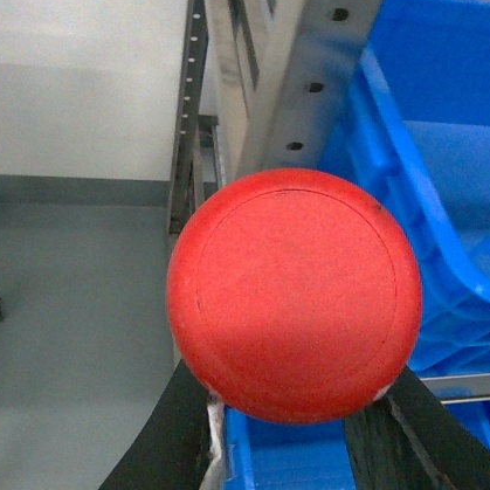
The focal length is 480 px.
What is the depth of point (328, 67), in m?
0.31
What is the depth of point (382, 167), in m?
0.33
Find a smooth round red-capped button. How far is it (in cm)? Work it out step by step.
Location: (295, 288)
Opposite edges: (167, 296), (420, 296)
Size in the image = 420 - 167 = 253 px
Real size ≈ 3.6 cm
Depth = focal length · real size / size in the image = 480 · 3.6 / 253 = 6.8 cm
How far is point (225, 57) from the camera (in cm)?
64.4
